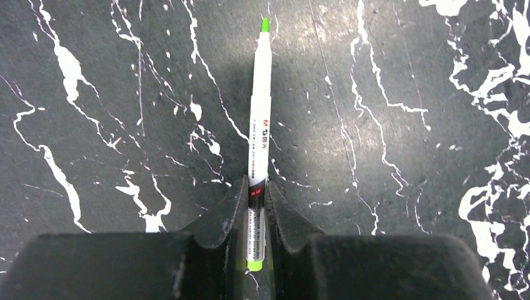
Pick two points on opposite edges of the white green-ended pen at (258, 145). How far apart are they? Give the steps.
Actual size ≈ 13.5 cm
Endpoints: (253, 270), (264, 18)
Size in the image = sqrt((264 - 253)^2 + (270 - 18)^2) = 252 px
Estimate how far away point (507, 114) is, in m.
0.137
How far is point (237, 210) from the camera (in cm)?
9.7
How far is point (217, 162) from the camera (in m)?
0.149
